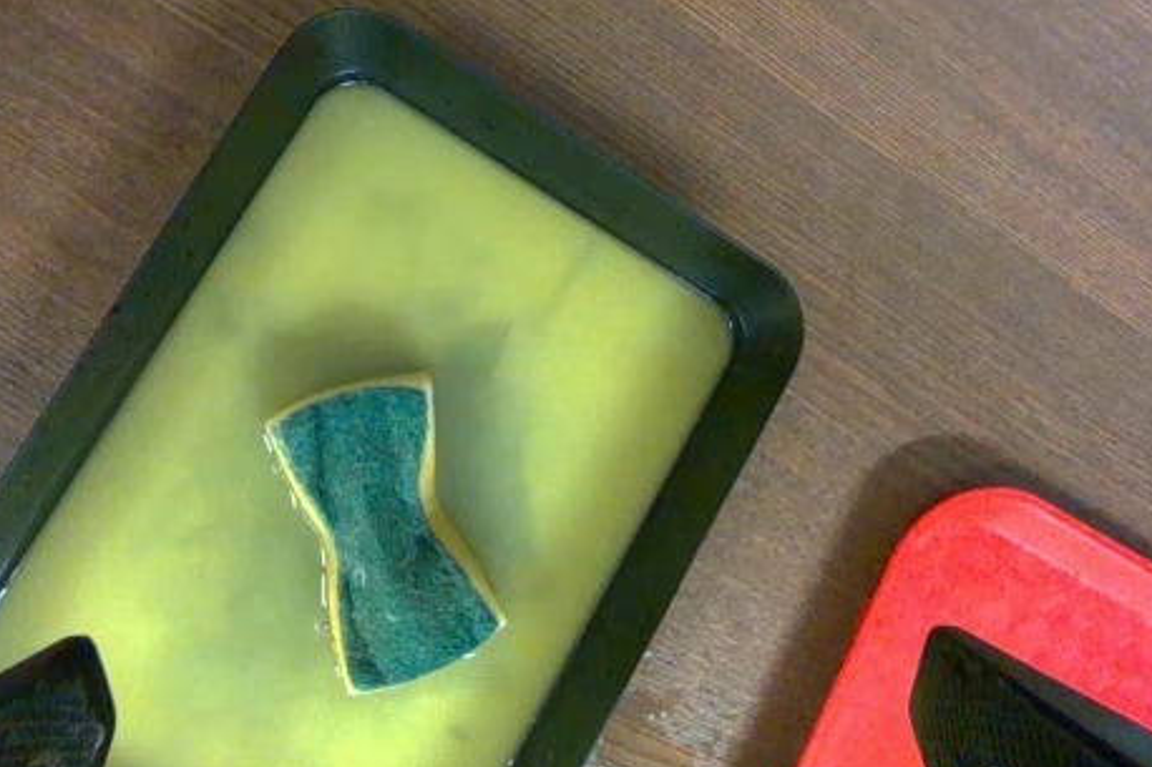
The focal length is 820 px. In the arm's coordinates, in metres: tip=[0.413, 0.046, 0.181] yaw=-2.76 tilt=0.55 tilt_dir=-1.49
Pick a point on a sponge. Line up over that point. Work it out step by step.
Sponge: pixel (411, 604)
Going straight down, the gripper lands at: (421, 534)
Error right in the picture: about -0.003 m
Error up in the picture: about -0.020 m
Picture right, in the arm's axes = (cos(yaw), sin(yaw)) = (cos(-2.76), sin(-2.76)) = (-0.928, -0.372)
Picture up, in the arm's axes = (-sin(yaw), cos(yaw)) = (0.372, -0.928)
Move = error right * picture right + error up * picture up = -0.003 * (-0.928, -0.372) + (-0.020) * (0.372, -0.928) = (-0.005, 0.020) m
Goal = tip + move = (0.413, 0.046) + (-0.005, 0.020) = (0.408, 0.066) m
Length of the move = sqrt((-0.005)^2 + 0.020^2) = 0.021 m
Lined up already (within 0.02 m)? 0.021 >= 0.02, so no
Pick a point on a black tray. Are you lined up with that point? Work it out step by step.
Black tray: pixel (350, 46)
Going straight down, the gripper lands at: (421, 534)
Error right in the picture: about -0.024 m
Error up in the picture: about 0.155 m
Picture right, in the arm's axes = (cos(yaw), sin(yaw)) = (cos(-2.76), sin(-2.76)) = (-0.928, -0.372)
Picture up, in the arm's axes = (-sin(yaw), cos(yaw)) = (0.372, -0.928)
Move = error right * picture right + error up * picture up = -0.024 * (-0.928, -0.372) + 0.155 * (0.372, -0.928) = (0.080, -0.135) m
Goal = tip + move = (0.413, 0.046) + (0.080, -0.135) = (0.493, -0.089) m
Length of the move = sqrt(0.080^2 + (-0.135)^2) = 0.157 m
Lined up (within 0.02 m)? 0.157 >= 0.02, so no
